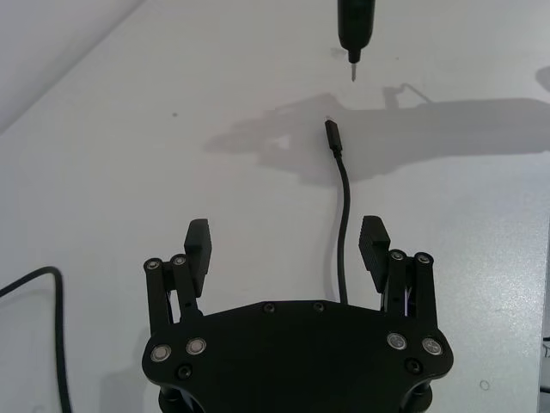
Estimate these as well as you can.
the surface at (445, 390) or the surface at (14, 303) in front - the surface at (445, 390)
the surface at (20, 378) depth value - 23.5 cm
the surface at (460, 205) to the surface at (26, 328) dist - 34.8 cm
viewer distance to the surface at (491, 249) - 23.7 cm
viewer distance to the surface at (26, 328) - 25.9 cm
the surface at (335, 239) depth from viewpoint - 26.2 cm
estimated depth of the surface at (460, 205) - 25.9 cm
